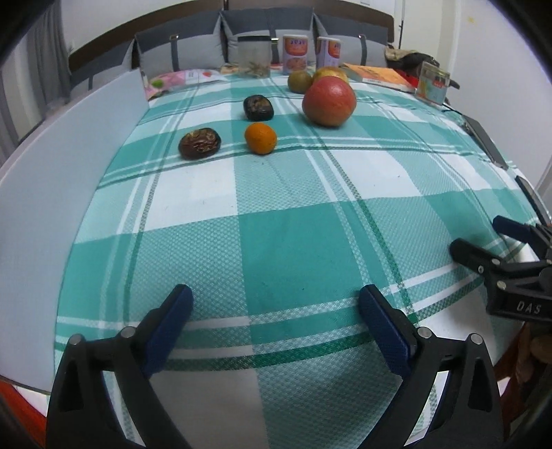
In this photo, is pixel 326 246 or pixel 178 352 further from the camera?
pixel 326 246

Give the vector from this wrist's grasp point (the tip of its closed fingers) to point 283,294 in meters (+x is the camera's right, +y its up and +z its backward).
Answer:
(0.006, -0.001, 0.018)

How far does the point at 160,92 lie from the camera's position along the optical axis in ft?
1.28

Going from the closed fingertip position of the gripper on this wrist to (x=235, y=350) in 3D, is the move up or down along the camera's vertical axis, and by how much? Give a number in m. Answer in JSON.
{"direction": "down", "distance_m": 0.027}

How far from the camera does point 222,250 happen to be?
0.433ft

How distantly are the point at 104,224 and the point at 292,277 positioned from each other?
169 mm

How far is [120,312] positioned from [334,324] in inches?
5.10

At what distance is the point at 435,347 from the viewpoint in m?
0.05

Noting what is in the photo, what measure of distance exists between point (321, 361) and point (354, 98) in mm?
263

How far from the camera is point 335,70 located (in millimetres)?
276

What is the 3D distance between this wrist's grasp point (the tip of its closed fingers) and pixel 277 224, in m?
0.04

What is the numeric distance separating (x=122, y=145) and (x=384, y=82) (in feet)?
2.10

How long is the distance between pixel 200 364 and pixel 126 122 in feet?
1.17

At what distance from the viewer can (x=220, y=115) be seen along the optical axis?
10.64 inches

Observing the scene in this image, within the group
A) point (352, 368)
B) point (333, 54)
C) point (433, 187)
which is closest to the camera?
point (352, 368)

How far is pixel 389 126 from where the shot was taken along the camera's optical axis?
25.6 cm

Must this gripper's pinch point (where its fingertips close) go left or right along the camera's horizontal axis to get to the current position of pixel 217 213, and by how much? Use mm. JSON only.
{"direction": "left", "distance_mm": 40}

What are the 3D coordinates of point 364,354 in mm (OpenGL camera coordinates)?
(48, -65, -89)

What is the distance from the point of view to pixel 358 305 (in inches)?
4.20

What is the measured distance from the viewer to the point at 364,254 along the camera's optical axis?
127mm

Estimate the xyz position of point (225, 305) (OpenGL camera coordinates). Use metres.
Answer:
(-0.026, -0.042, -0.109)

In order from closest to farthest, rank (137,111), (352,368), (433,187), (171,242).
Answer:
(352,368)
(171,242)
(433,187)
(137,111)

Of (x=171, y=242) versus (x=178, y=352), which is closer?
(x=178, y=352)

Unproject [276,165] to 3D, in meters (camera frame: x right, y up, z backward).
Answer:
(0.003, 0.056, -0.186)

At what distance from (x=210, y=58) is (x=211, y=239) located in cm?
132.0

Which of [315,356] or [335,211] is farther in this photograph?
[335,211]

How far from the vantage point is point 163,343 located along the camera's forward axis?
0.236 ft
